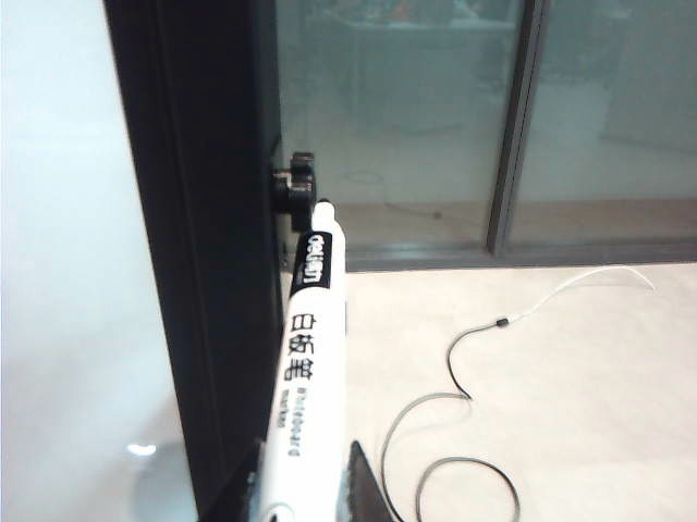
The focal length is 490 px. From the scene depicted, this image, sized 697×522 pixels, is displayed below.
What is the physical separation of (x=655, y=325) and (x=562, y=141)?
704 mm

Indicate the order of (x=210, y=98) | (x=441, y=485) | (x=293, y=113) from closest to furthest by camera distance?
(x=210, y=98) → (x=441, y=485) → (x=293, y=113)

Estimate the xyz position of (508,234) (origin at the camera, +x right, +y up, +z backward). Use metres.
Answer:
(0.600, 0.098, -1.940)

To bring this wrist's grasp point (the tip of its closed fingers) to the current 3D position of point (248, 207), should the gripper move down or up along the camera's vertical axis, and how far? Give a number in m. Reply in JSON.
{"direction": "up", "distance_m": 0.050}

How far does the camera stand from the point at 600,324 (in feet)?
5.341

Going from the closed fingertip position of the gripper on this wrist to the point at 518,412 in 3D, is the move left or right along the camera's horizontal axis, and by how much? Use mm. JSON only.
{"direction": "right", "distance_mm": 431}

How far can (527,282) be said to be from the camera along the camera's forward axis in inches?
73.34

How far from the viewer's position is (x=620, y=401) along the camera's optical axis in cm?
131.7

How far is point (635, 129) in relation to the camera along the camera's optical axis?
5.878 ft

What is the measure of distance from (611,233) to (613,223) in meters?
0.043

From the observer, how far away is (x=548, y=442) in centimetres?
119.4

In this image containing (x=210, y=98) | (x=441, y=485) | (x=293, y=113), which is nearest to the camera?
(x=210, y=98)

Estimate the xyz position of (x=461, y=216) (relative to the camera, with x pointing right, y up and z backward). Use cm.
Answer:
(41.6, 16.6, -193.6)

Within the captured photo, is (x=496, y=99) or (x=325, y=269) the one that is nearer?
(x=325, y=269)

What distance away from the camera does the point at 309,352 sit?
0.103 metres

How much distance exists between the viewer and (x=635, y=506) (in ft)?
3.428

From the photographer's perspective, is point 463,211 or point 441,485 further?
point 463,211

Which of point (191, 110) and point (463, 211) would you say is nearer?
point (191, 110)

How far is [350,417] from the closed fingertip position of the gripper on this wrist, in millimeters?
1217

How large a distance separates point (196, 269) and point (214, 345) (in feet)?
0.084

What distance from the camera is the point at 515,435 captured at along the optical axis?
1.211 meters

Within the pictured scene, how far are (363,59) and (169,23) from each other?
1651 mm

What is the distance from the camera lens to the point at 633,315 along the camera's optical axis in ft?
5.495

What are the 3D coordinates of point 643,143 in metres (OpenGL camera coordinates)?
(1.054, 0.426, -1.819)

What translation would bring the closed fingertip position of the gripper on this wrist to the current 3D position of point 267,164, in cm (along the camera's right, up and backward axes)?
(-1.3, 6.0, -2.6)

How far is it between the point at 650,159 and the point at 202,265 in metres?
2.096
